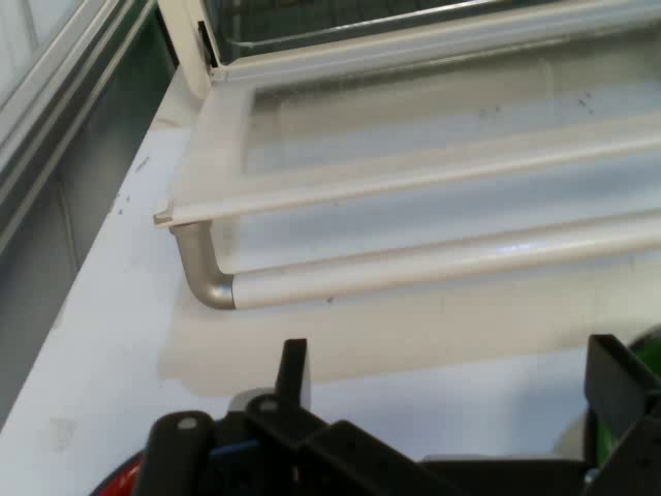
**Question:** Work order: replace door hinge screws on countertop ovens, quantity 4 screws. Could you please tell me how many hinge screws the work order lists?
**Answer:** The work order lists 4 screws.

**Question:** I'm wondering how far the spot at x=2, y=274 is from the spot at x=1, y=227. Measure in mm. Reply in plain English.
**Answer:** It comes to 89 millimetres.

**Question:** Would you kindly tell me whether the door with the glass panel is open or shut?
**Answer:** Open

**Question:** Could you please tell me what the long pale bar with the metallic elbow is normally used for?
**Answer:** Pulling the door open or shut

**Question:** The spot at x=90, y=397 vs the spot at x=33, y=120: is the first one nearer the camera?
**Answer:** yes

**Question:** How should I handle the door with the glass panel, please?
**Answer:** Gently, gripping it by its bar

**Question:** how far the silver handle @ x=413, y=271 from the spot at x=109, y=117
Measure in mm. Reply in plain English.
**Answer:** My estimate is 600 millimetres.

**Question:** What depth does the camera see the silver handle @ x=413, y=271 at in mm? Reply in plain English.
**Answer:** It's about 307 millimetres away.

